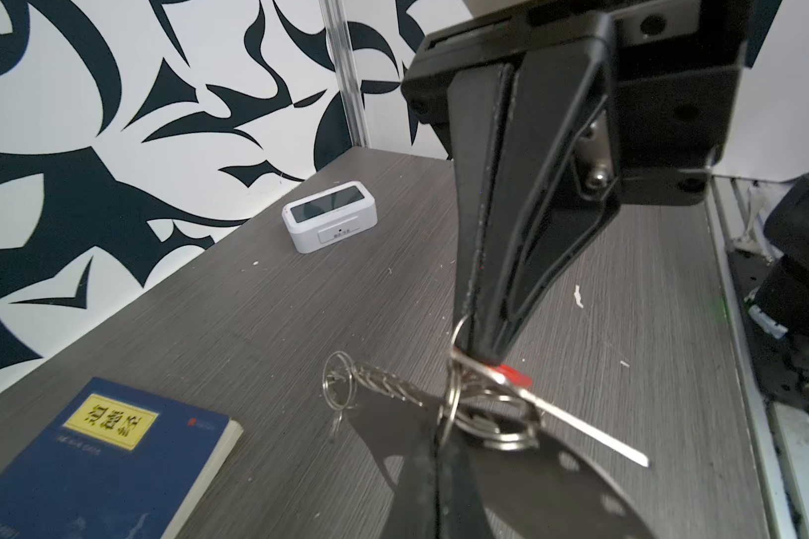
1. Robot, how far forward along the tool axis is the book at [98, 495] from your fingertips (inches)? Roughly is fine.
4
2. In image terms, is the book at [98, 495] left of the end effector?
Yes
